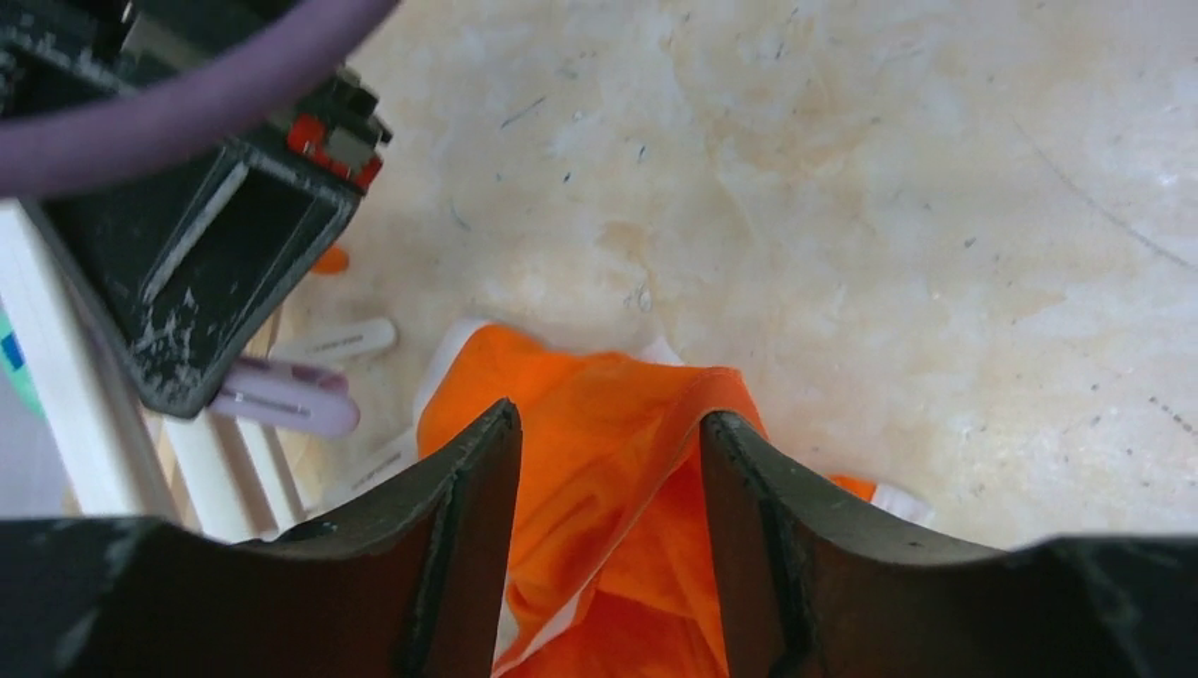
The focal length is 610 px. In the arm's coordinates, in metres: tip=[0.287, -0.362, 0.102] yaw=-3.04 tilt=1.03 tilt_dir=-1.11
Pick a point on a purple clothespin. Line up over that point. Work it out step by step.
Purple clothespin: pixel (280, 394)
Spot straight below the gripper: (690, 409)
Gap right in the image ≈ -0.094 m
Gap up in the image ≈ 0.005 m
Image right, in the arm's axes = (cos(yaw), sin(yaw)) = (cos(-3.04), sin(-3.04)) = (-0.995, -0.101)
Image up, in the arm's axes = (-sin(yaw), cos(yaw)) = (0.101, -0.995)
Move = gap right × image right + gap up × image up = -0.094 × (-0.995, -0.101) + 0.005 × (0.101, -0.995) = (0.094, 0.005) m
New position = tip + move = (0.287, -0.362) + (0.094, 0.005) = (0.381, -0.357) m
Length of the move = √(0.094² + 0.005²) = 0.094 m
Already lined up (within 0.02 m)? 0.094 ≥ 0.02, so no
